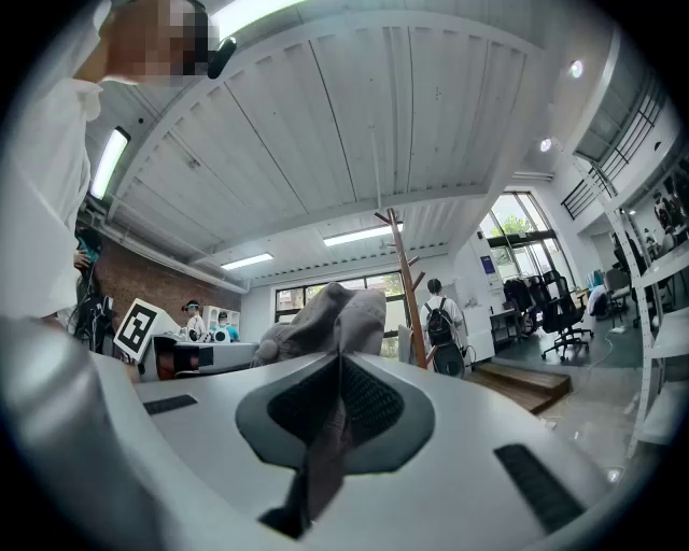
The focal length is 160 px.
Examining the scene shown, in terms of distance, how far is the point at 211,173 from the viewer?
4.637ft

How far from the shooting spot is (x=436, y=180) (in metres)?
1.886

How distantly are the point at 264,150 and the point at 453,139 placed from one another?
206.0 cm

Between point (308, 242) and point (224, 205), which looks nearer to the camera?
point (224, 205)

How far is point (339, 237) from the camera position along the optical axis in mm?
2340

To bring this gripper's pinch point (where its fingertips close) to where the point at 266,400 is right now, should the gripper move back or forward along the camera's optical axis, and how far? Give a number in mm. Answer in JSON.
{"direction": "back", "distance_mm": 36}

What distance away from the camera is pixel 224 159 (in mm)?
1311

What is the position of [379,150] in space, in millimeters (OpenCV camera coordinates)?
(382, -1331, 1493)

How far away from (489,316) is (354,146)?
385.0 centimetres

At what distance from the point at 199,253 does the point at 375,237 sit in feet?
12.154

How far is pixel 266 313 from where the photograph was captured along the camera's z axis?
4.111 meters

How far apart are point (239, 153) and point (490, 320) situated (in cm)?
506.7

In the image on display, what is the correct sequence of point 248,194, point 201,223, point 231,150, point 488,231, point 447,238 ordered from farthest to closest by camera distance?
point 488,231, point 447,238, point 201,223, point 248,194, point 231,150

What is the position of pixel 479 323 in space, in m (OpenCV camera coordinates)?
(2.713, 1.007, 2.631)

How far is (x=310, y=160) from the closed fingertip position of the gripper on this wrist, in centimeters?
197.0

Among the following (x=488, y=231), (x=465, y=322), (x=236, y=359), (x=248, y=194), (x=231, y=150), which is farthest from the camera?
(x=488, y=231)

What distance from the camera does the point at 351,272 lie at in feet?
13.303

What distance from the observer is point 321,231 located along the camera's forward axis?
2.799m

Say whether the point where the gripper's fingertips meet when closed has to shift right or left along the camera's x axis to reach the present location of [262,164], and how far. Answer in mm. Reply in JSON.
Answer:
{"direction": "left", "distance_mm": 894}

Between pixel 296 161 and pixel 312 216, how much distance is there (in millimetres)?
854

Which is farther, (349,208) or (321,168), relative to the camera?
(349,208)

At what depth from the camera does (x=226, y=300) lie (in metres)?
3.858

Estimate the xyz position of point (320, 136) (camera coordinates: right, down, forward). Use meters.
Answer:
(-0.232, -1.340, 1.305)

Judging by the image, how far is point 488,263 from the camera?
3.247m

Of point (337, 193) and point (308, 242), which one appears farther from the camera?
point (308, 242)

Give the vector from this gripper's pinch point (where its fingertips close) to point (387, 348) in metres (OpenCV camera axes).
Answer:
(1.006, 1.693, 3.420)

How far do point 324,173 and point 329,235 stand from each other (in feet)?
4.178
